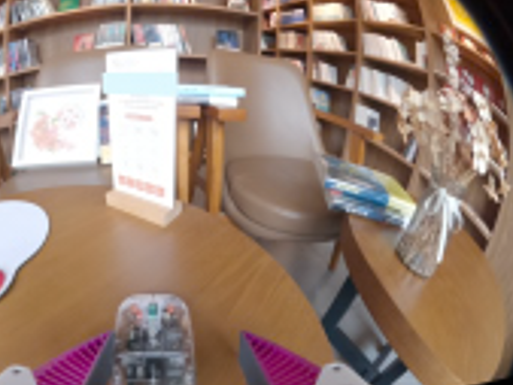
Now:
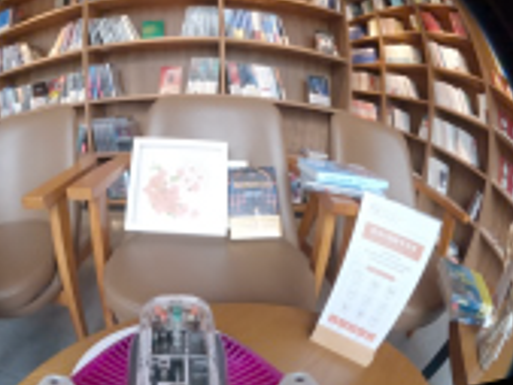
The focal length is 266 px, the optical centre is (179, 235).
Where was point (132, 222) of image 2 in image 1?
[18, 160]
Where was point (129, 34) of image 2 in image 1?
[45, 10]
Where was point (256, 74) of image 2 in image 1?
[161, 32]
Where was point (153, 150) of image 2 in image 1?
[38, 99]
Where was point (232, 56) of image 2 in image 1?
[141, 19]
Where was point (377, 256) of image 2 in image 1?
[131, 102]
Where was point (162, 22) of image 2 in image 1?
out of view
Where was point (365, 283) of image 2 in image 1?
[130, 132]
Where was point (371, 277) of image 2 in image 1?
[133, 124]
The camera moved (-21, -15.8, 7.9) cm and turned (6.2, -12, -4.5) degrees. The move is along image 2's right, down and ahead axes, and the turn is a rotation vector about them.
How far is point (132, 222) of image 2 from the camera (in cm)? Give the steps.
Match in image 1: (18, 160)
Lens distortion: too large to triangulate
Estimated depth ~ 78.3 cm
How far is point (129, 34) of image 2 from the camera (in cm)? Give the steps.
Match in image 1: (45, 10)
Lens distortion: too large to triangulate
Estimated depth ~ 131.6 cm
